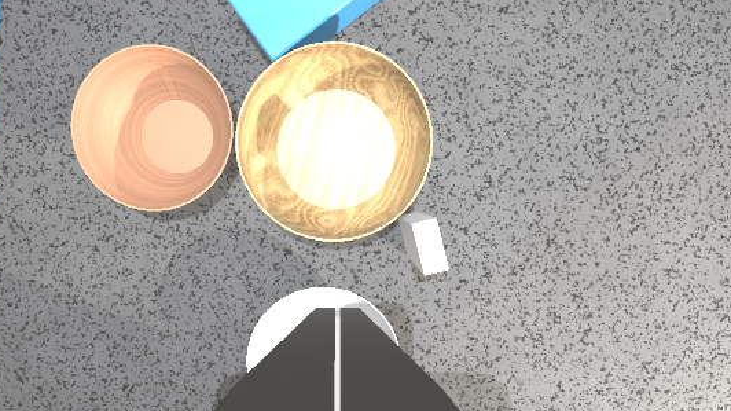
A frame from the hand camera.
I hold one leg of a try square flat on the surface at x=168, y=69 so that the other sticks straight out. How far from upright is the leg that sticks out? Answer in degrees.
60 degrees

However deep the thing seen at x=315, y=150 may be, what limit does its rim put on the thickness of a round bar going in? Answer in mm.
146 mm

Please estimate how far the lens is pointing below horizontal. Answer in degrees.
87 degrees

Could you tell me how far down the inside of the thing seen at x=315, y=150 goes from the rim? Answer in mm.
56 mm

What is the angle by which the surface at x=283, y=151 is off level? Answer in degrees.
2 degrees

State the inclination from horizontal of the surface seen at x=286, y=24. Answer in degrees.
0 degrees

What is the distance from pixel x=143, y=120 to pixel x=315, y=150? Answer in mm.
157 mm

